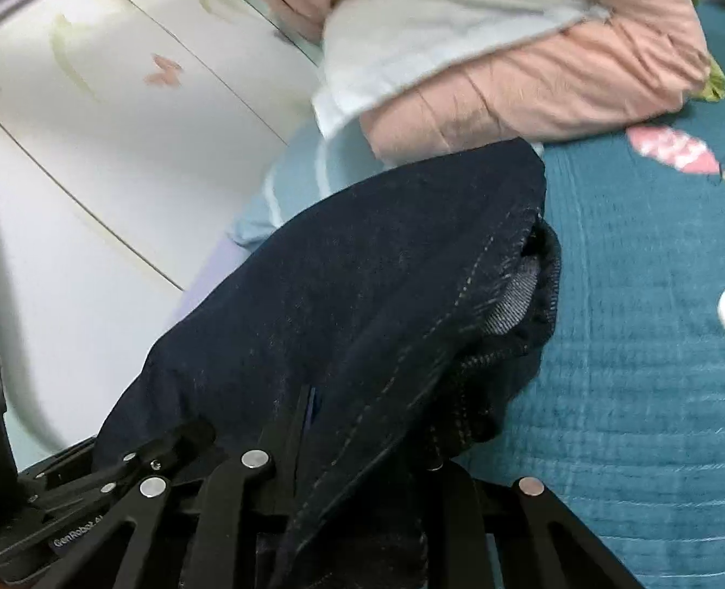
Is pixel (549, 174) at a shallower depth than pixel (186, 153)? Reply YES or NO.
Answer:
YES
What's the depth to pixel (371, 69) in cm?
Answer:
28.7 cm
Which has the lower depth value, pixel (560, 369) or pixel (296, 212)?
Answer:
Pixel (560, 369)
